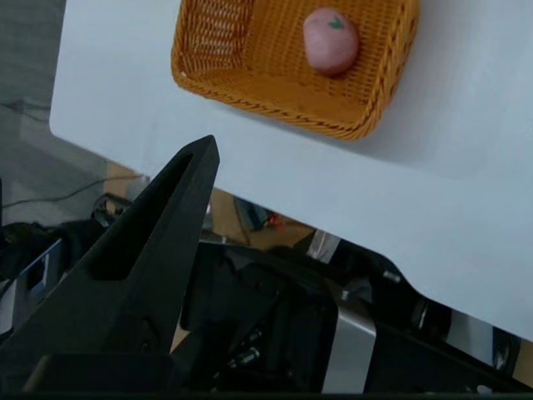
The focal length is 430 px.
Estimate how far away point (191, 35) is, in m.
0.43
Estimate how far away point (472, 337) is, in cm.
42.9
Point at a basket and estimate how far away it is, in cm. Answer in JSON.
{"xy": [233, 15], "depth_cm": 46.8}
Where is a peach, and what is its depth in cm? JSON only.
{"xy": [329, 42], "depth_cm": 39.9}
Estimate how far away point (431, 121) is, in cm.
40.9
